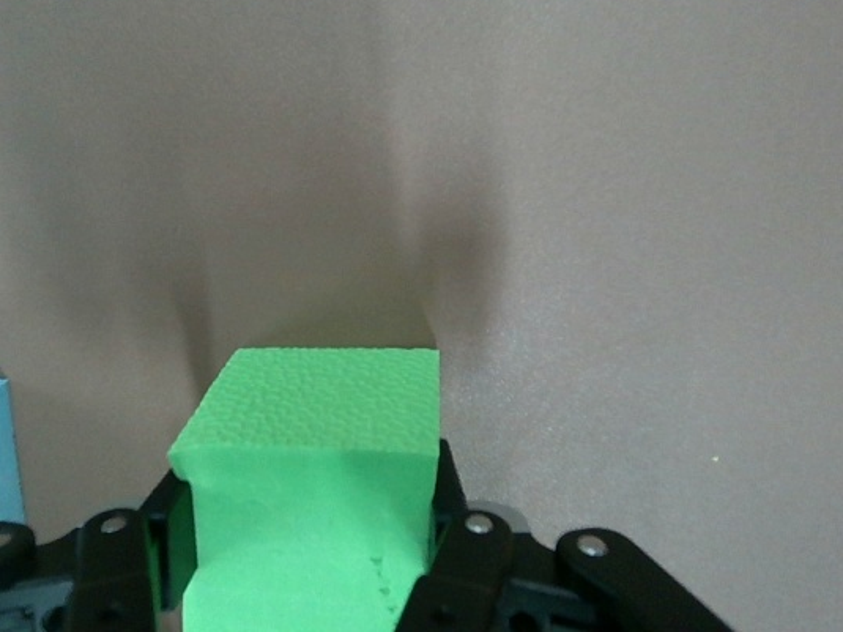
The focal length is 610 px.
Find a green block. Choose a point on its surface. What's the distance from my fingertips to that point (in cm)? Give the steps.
Where the fingertips would meet: at (317, 491), depth ≈ 16.4 cm
Green block: at (308, 451), depth ≈ 12.5 cm
Forward = object depth - fingertip depth = 12.5 - 16.4 = -3.9 cm
Right of the fingertips ≈ 0.0 cm
Down from the fingertips ≈ -2.3 cm
Distance = √(forward² + right² + down²) = √((-3.9)² + 0.0² + (-2.3)²) = 4.5 cm
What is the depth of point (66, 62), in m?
0.171
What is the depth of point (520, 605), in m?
0.103
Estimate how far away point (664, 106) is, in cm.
16.1
